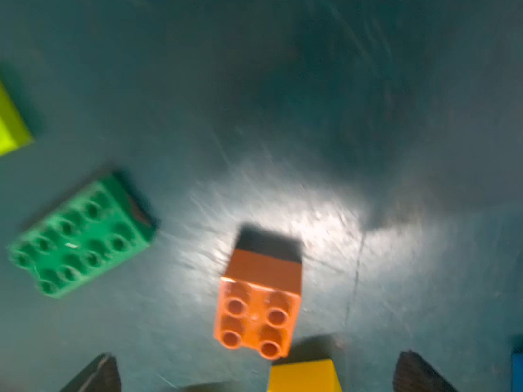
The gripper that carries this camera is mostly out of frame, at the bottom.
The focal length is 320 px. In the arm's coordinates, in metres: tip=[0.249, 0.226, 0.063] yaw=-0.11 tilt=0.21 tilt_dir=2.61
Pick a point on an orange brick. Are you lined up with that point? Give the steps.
Orange brick: at (257, 308)
Where the gripper would land: (267, 295)
Offset right in the picture ≈ -0.003 m
Offset up in the picture ≈ -0.006 m
Picture right, in the arm's axes = (cos(yaw), sin(yaw)) = (cos(-0.11), sin(-0.11)) = (0.994, -0.110)
Picture up, in the arm's axes = (-sin(yaw), cos(yaw)) = (0.110, 0.994)
Move = offset right × picture right + offset up × picture up = -0.003 × (0.994, -0.110) + (-0.006) × (0.110, 0.994) = (-0.004, -0.006) m
Target = tip + move = (0.249, 0.226) + (-0.004, -0.006) = (0.245, 0.220) m
Length of the move = √((-0.004)² + (-0.006)²) = 0.007 m
Lined up (within 0.02 m)? 0.007 < 0.02, so yes
